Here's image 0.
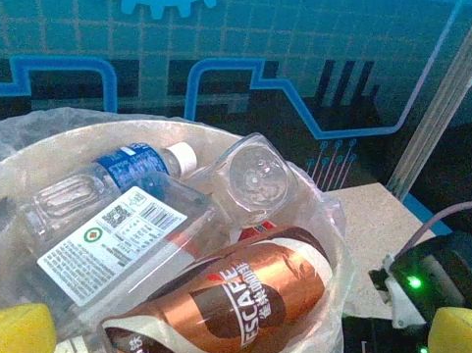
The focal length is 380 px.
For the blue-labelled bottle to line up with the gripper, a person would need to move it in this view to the right.
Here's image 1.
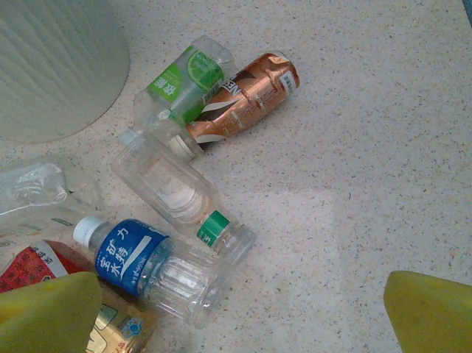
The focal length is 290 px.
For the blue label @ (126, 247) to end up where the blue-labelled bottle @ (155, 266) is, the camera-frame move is 26 millimeters right, 16 millimeters down and 2 millimeters back.
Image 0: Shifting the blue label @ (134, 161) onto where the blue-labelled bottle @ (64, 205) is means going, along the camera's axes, 42 millimeters left, 34 millimeters down and 36 millimeters back.
